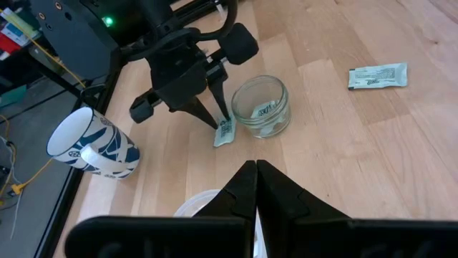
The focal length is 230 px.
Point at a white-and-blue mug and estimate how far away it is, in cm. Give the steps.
Position in the image: (92, 147)
Opposite edges: (59, 124), (132, 171)
Apparent size = √((132 - 59)² + (171 - 124)²) = 87 px
Real size ≈ 12.8 cm
Depth = focal length × real size / apparent size = 230 × 12.8 / 87 = 33.8 cm
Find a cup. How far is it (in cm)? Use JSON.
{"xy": [262, 106], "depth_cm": 31.6}
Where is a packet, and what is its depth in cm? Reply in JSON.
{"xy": [225, 133], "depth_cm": 34.1}
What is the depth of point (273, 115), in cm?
27.1
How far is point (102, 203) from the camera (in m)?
0.375
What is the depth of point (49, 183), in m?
2.168
